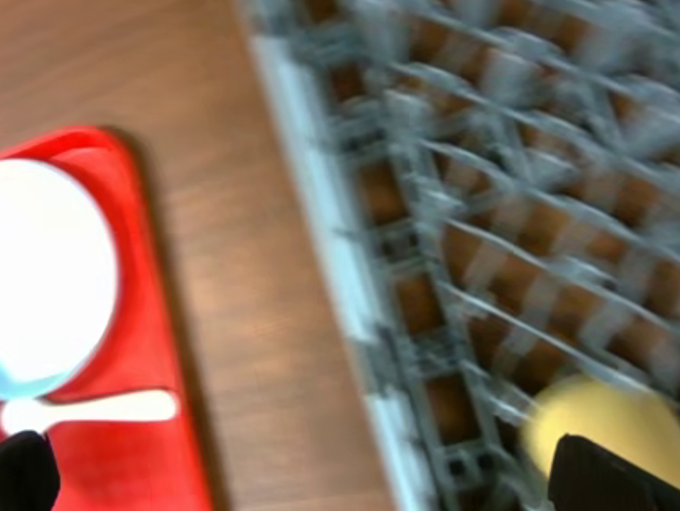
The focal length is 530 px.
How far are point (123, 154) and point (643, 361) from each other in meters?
0.371

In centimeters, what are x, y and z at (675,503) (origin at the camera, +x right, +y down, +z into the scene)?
(4.3, 3.2, 7.0)

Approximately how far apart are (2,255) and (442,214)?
1.140 ft

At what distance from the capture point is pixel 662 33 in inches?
12.48

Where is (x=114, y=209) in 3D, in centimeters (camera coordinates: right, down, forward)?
(-17.3, -3.5, 39.3)

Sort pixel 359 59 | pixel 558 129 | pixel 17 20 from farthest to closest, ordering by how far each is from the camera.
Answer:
pixel 17 20 → pixel 359 59 → pixel 558 129

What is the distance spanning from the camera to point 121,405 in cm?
38.3

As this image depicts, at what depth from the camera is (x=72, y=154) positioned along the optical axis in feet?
1.315

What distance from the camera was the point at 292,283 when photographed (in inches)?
14.53

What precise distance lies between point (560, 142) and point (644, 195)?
5.7 cm

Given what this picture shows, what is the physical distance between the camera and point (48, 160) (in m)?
0.404

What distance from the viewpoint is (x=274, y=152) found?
37.5cm

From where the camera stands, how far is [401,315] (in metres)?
0.349

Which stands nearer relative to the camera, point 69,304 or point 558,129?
point 558,129

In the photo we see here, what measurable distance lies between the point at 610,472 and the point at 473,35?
1.036 feet

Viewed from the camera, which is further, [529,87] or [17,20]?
[17,20]

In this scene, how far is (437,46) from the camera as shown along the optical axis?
1.136 feet

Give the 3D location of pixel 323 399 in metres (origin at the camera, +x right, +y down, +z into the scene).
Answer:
(-0.012, 0.099, 0.362)

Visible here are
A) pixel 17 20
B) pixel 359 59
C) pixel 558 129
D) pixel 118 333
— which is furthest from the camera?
pixel 17 20

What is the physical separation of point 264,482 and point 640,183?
309 millimetres

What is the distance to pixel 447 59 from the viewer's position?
1.132 ft

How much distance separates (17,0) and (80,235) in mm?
208

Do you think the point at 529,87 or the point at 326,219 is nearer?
the point at 326,219
